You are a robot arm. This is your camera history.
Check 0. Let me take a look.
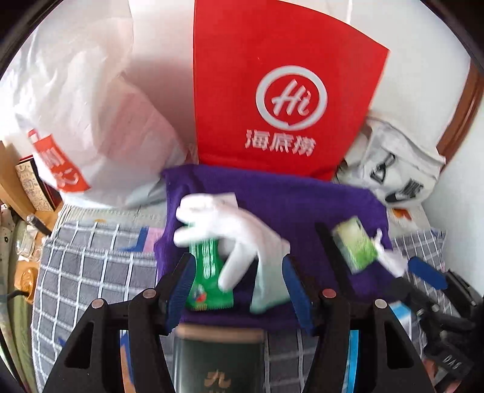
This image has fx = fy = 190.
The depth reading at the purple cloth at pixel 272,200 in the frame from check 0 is 11.0 in.
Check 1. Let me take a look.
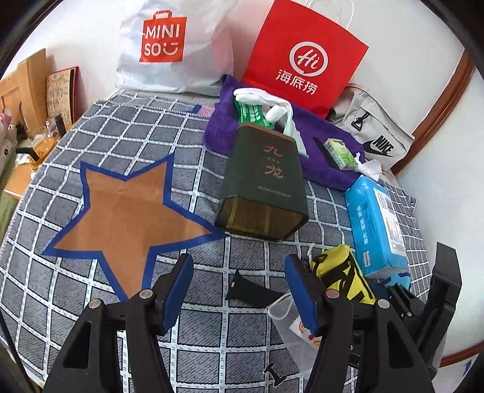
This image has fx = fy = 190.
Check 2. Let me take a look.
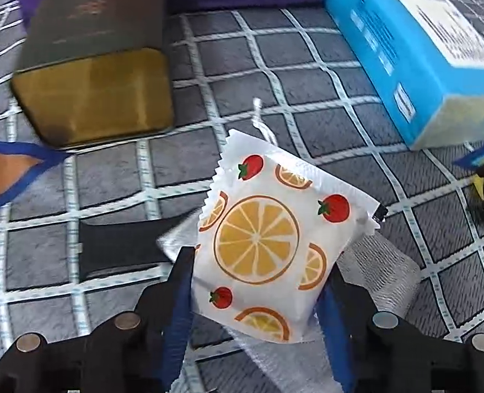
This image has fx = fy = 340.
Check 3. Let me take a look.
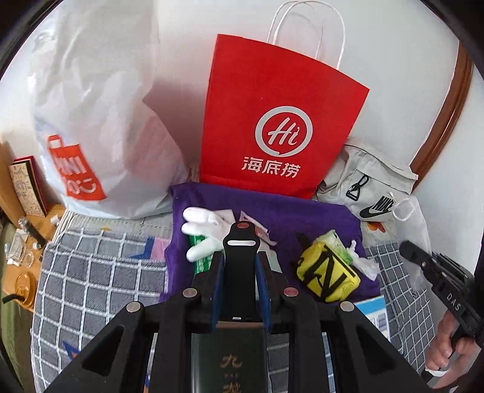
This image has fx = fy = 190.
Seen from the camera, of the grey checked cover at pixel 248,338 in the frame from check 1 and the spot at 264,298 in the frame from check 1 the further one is the spot at 264,298 in the frame from check 1.
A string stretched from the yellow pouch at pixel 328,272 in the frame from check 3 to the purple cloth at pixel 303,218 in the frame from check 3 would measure 4.8 in.
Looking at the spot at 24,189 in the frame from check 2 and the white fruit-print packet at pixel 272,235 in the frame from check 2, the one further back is the spot at 24,189 in the frame from check 2.
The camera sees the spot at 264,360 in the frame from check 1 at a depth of 5.1 in.
